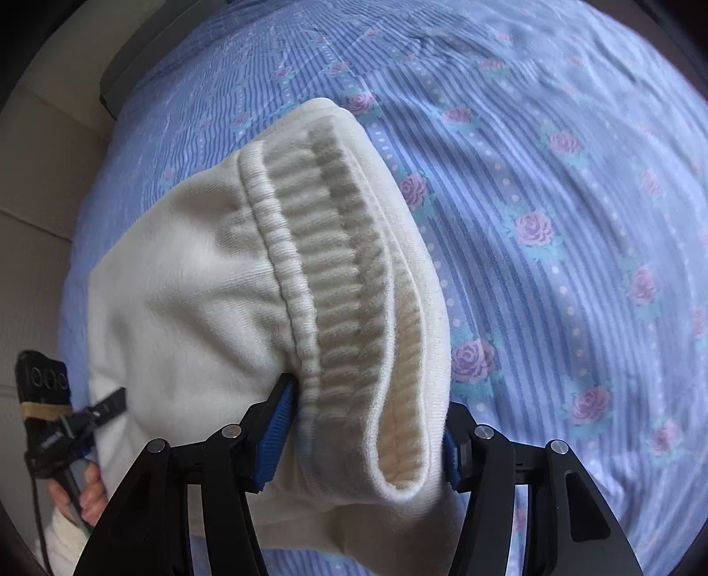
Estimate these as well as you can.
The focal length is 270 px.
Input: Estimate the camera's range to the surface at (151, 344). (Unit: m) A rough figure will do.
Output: I'd estimate 0.11 metres.
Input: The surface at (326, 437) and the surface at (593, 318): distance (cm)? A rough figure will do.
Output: 12 centimetres
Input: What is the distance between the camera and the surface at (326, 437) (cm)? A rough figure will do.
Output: Estimated at 8 centimetres.
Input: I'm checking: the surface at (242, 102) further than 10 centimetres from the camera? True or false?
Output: True
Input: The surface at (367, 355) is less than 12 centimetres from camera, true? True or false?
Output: True
